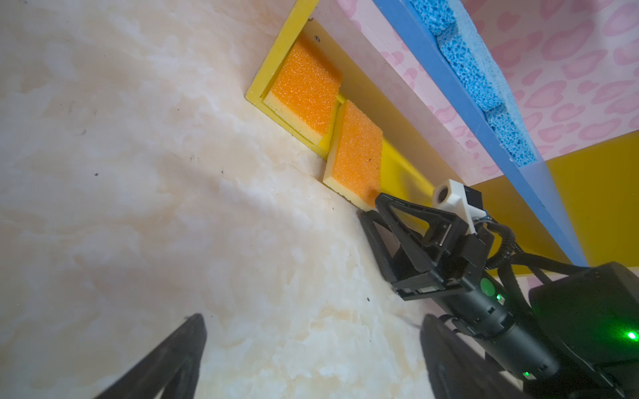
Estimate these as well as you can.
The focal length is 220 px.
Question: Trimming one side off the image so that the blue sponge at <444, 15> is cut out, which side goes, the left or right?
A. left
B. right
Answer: B

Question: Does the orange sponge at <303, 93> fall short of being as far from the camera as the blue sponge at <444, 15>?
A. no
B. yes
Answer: A

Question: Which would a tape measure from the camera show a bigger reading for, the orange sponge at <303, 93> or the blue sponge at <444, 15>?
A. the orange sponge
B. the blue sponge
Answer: A

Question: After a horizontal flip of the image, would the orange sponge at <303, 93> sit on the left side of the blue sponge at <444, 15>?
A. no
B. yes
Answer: A

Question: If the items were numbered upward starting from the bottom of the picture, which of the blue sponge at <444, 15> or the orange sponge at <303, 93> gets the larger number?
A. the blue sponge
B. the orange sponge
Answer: A

